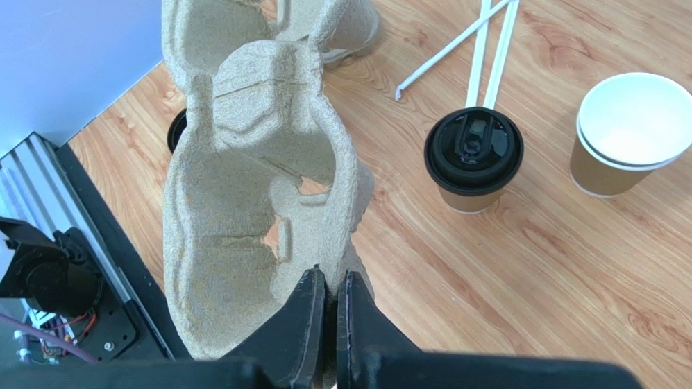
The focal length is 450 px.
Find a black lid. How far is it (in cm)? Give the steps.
Pixel: (475, 141)
Edge pixels: (425, 151), (522, 151)
Span in the image = 522 - 425 = 97 px
Real span ≈ 8.6 cm
Depth = focal length × real span / span in the image = 450 × 8.6 / 97 = 39.9 cm
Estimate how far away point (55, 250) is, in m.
0.472
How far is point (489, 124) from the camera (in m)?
0.406
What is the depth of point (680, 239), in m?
0.431
